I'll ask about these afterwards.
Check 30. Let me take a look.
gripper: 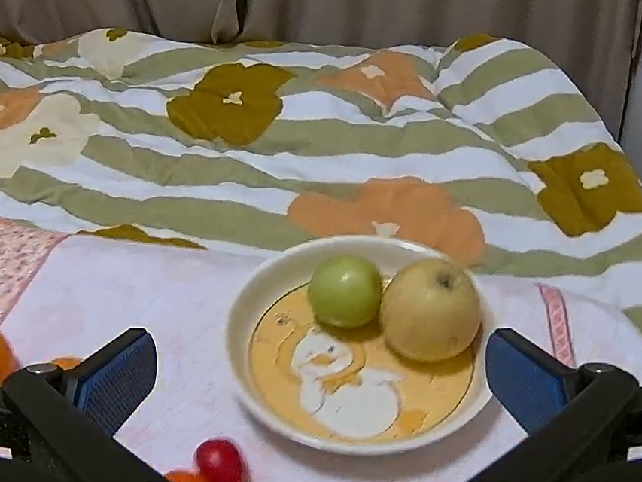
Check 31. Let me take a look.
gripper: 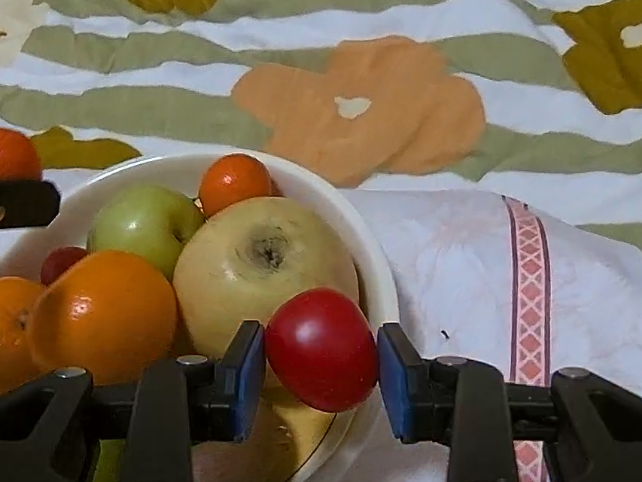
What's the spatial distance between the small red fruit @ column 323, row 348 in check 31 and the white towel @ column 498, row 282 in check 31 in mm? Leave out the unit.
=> 134
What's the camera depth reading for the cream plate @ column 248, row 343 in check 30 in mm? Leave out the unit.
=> 395
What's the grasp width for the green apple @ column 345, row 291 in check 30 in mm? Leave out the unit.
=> 55
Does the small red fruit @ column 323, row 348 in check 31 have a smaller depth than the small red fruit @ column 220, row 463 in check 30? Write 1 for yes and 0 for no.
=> 1
